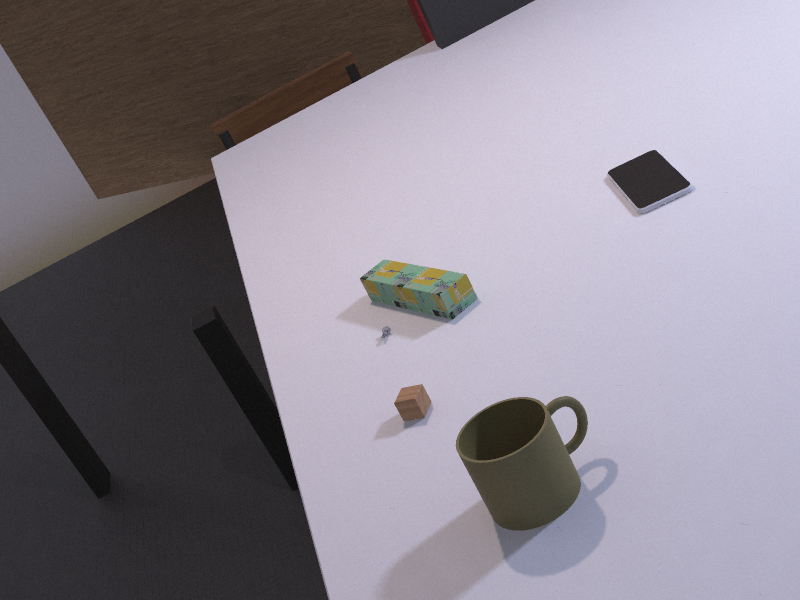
real distance the phone at <649, 181> to the cube at <413, 402>: 1.6 feet
the box at <419, 288>_width: 0.2 feet
camera depth of the mug: 3.3 feet
depth at the phone: 5.0 feet
more distant: the box at <419, 288> or the cube at <413, 402>: the box
